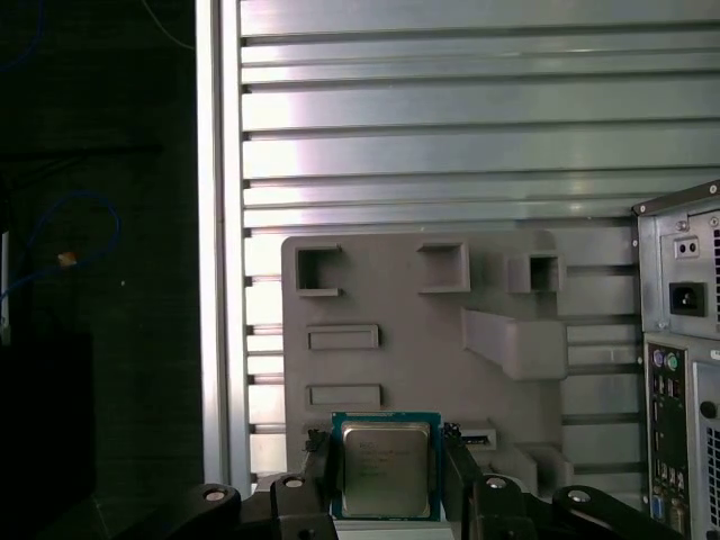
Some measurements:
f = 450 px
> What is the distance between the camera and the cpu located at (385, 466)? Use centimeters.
14.8
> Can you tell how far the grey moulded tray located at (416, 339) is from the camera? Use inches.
13.9
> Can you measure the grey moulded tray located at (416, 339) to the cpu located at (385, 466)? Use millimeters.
208
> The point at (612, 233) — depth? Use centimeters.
35.9
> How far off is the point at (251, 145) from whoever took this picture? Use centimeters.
36.6
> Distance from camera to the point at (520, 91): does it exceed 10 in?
Yep
